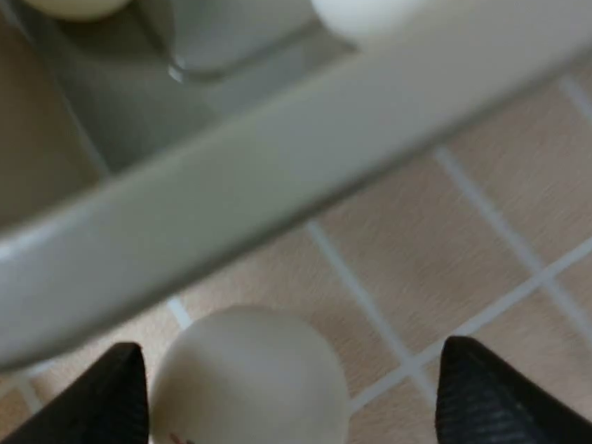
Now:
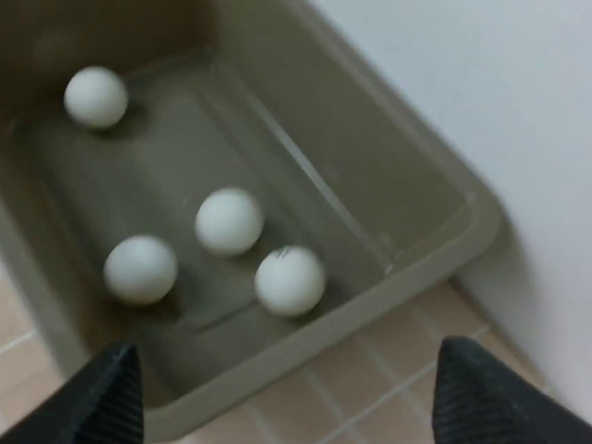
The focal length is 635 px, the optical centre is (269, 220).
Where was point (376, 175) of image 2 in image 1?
out of view
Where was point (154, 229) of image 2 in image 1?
out of view
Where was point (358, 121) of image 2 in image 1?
out of view
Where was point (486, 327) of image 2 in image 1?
out of view
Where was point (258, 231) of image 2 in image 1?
out of view
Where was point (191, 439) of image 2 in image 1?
[196, 300]
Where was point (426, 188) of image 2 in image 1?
out of view
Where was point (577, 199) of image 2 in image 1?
out of view
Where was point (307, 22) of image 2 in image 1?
out of view
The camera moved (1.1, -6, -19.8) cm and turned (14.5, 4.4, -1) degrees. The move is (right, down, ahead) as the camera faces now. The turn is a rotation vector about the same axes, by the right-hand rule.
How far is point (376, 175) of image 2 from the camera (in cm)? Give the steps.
Same point in image 1: out of view, so can't triangulate
Depth ≈ 37.3 cm
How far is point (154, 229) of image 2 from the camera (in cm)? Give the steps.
Same point in image 1: out of view, so can't triangulate
Depth ≈ 40.7 cm
